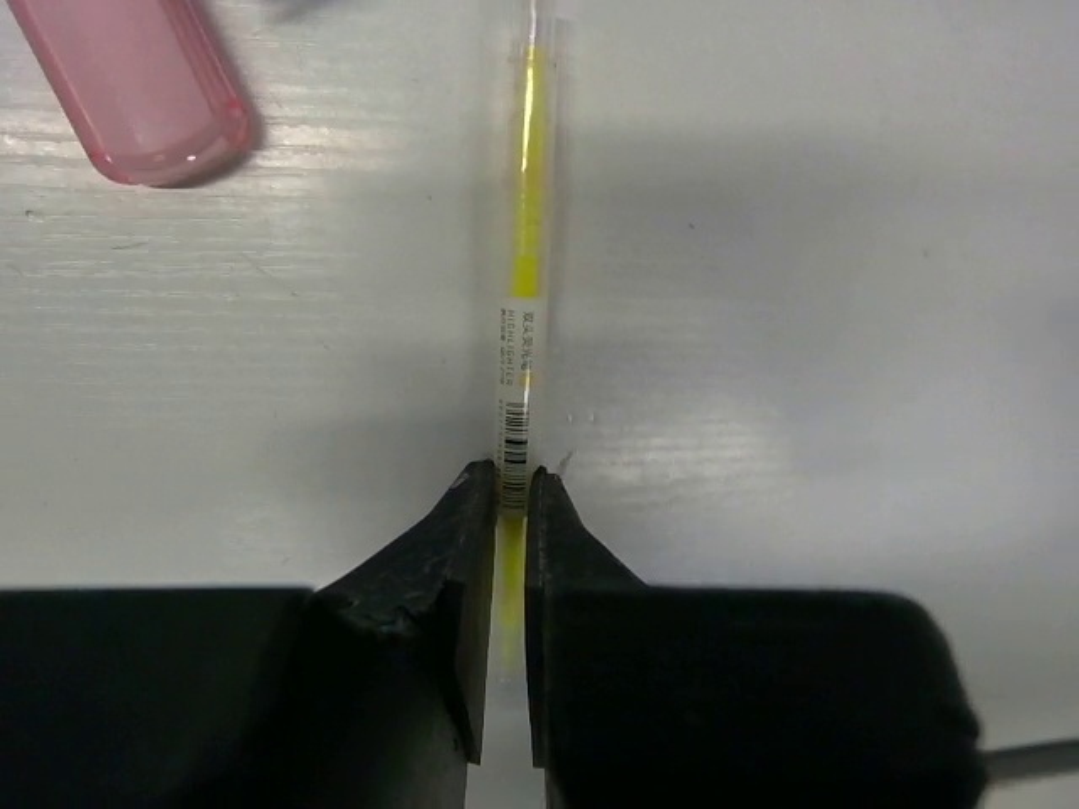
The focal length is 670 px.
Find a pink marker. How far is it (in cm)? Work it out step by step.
Position in the image: (137, 86)
Opposite edges: (64, 113), (217, 33)
Apparent size = √((217 - 64)² + (113 - 33)²) = 173 px
Real size ≈ 2.9 cm
Depth = focal length × real size / apparent size = 670 × 2.9 / 173 = 11.2 cm
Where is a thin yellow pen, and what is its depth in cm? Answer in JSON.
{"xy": [526, 253], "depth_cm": 14.1}
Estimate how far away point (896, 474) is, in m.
0.176
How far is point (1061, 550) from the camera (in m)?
0.195
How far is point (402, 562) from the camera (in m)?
0.090
